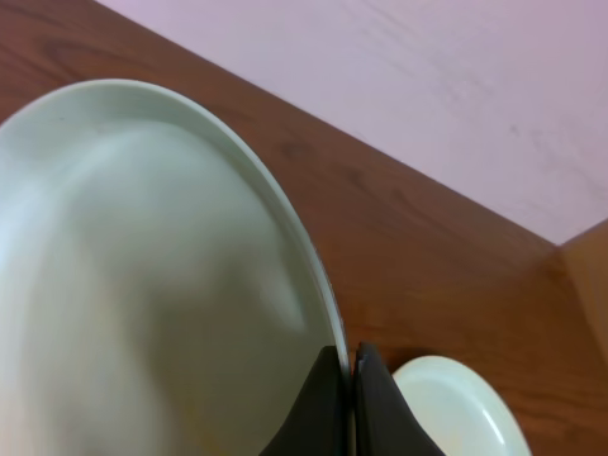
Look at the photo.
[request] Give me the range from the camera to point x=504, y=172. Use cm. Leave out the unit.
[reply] 60.6
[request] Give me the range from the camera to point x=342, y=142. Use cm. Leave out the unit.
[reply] 55.8
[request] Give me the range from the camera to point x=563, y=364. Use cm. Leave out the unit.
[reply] 52.7
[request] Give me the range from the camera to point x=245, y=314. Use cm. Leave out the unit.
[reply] 12.5
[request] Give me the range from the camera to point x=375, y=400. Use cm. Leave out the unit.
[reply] 6.8
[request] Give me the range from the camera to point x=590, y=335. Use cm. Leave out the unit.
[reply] 61.8
